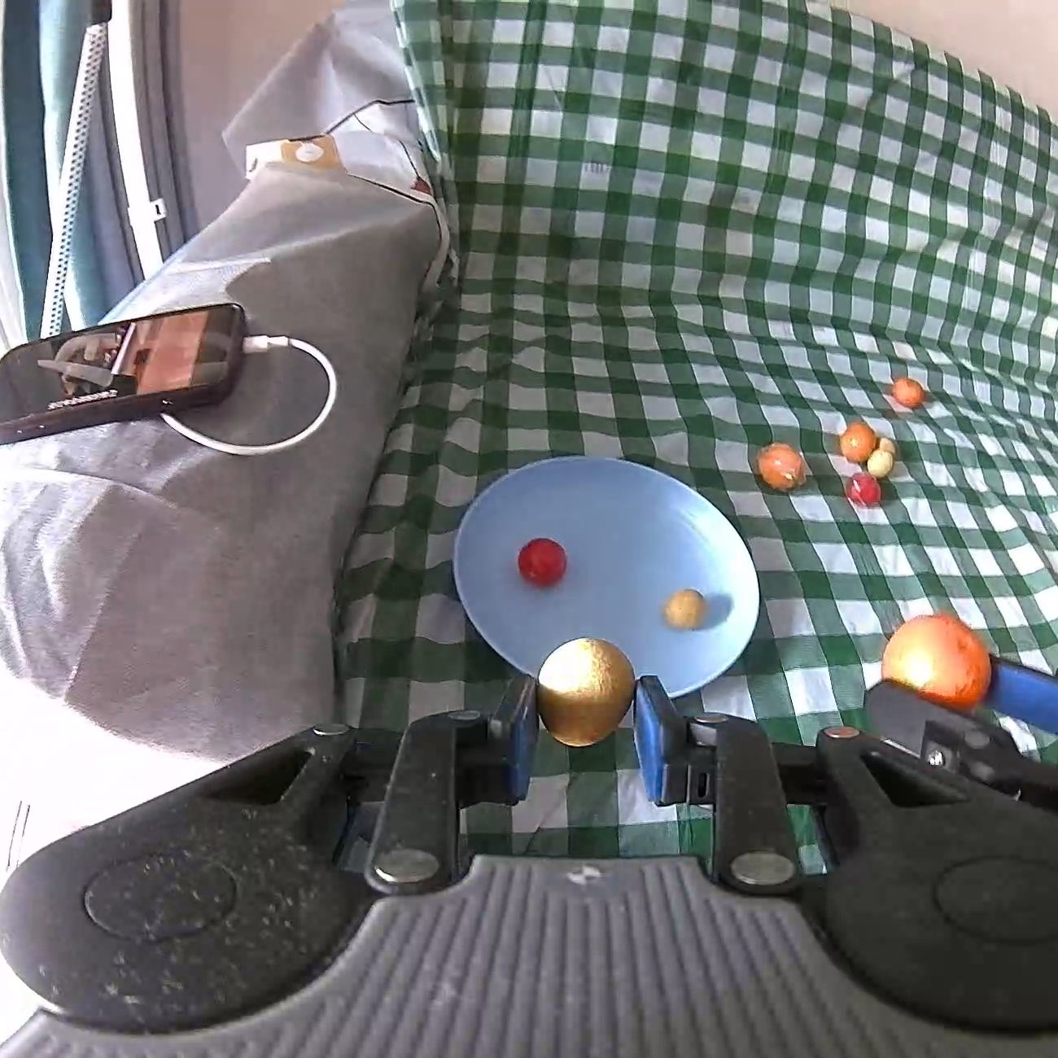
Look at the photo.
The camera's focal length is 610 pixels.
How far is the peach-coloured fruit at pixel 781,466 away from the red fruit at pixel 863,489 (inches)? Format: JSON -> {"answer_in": 3}
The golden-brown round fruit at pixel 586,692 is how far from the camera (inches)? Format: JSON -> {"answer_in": 5}
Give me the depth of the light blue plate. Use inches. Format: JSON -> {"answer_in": 17}
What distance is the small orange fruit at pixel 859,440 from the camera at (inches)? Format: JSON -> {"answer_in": 21}
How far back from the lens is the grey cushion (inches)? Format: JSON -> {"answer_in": 9}
